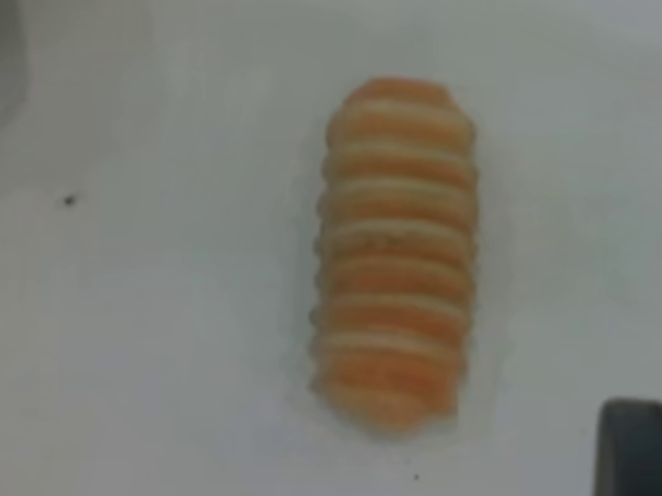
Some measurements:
Relative to the camera, the spot at pixel (270, 203) sits at a depth of 486 mm.
From the look of it, the spot at pixel (249, 122) is 504 mm from the camera.
distance from the spot at pixel (83, 466) to the spot at pixel (634, 175) is roughly 253 mm
In this image, the depth of the spot at pixel (376, 193) is roughly 438 mm.
Looking through the camera, the spot at pixel (236, 423) is about 446 mm away.
The spot at pixel (249, 122) and the spot at pixel (236, 423) are 137 mm apart.
Relative to the camera, the spot at pixel (270, 96) sits at a depth of 509 mm.
The distance between the lens and the spot at pixel (83, 466) is 444 mm.
